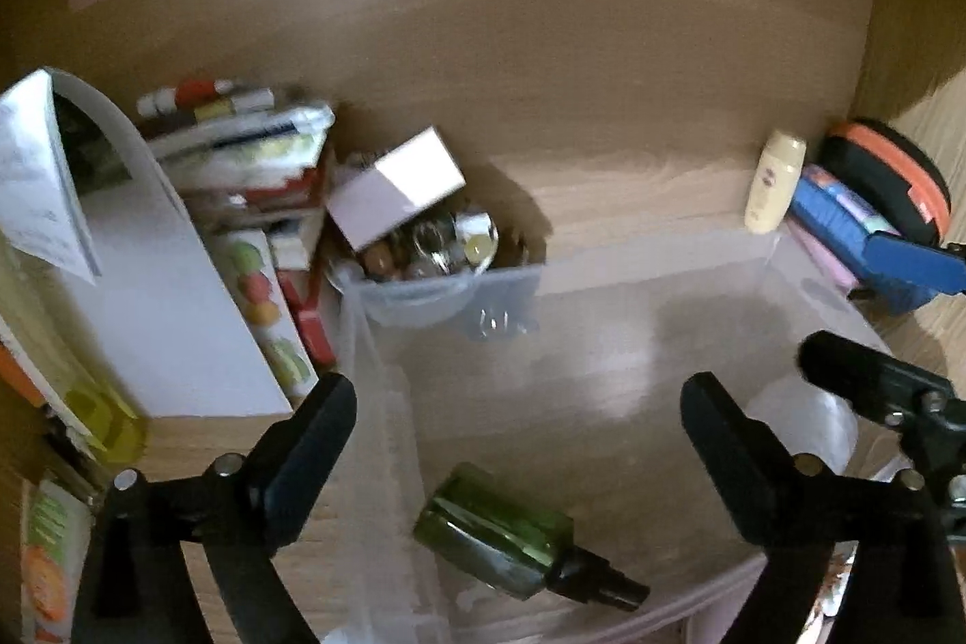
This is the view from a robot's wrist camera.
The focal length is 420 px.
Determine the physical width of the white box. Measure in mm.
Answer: Approximately 36 mm.
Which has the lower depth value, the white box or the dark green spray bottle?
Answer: The dark green spray bottle.
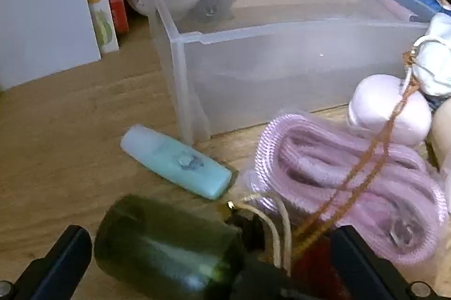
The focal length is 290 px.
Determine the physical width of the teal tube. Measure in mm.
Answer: Approximately 23 mm.
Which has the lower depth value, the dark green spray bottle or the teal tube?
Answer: The dark green spray bottle.
